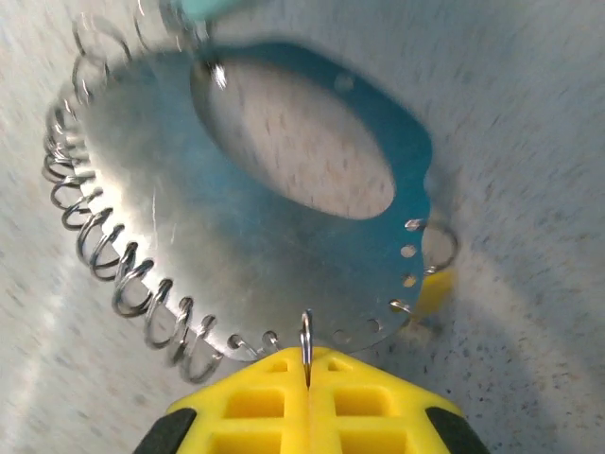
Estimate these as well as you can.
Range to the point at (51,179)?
0.164 metres
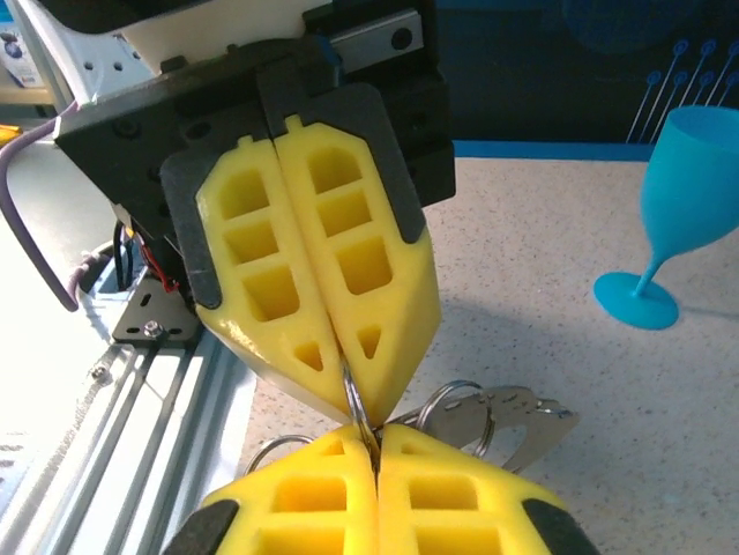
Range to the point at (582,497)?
0.287 metres
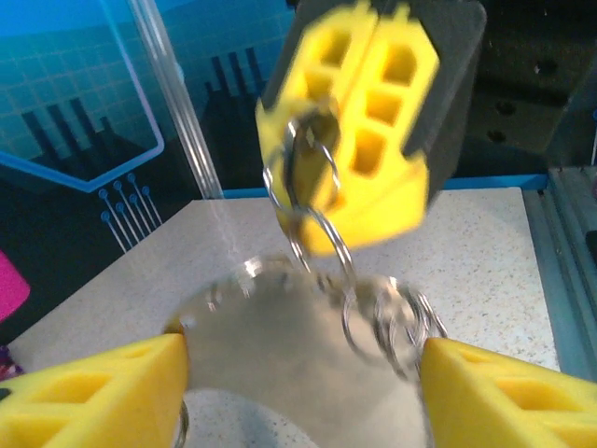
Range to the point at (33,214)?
0.578 metres
